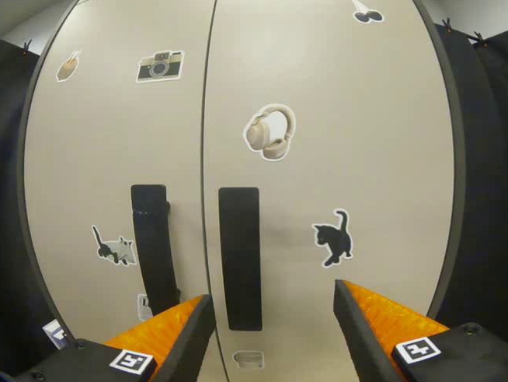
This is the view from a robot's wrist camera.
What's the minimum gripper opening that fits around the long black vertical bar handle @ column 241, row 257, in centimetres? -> 3.1cm
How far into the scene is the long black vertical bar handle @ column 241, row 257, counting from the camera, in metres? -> 0.187m
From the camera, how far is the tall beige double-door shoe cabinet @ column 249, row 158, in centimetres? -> 21.9cm
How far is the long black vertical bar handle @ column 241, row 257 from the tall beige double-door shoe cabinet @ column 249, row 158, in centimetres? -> 9.7cm
